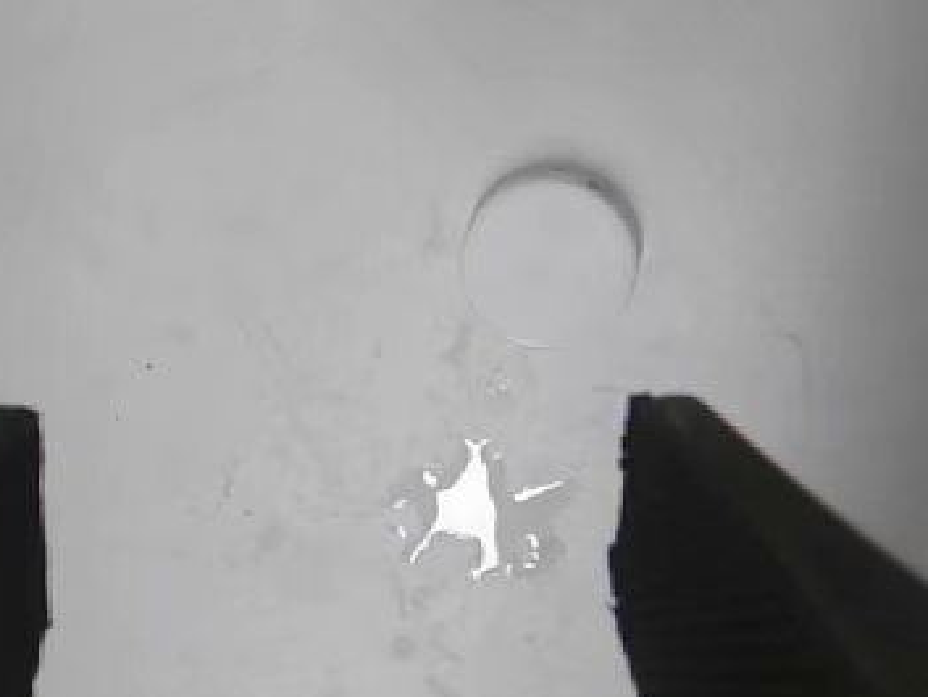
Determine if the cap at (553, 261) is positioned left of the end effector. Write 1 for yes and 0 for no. 0
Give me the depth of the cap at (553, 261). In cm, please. Close to 29.3 centimeters.
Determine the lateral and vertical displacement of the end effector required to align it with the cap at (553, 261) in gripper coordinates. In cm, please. Move 5.3 centimeters right and 5.5 centimeters down.
